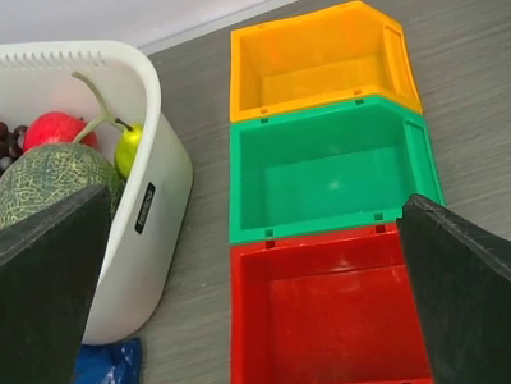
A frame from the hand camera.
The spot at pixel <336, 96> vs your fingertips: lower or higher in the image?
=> Higher.
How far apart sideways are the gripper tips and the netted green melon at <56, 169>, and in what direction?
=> 184 mm to the left.
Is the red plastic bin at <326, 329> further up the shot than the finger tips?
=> No.
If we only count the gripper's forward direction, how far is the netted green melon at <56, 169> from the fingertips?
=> About 190 mm.
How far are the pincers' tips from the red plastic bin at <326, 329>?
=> About 320 mm.
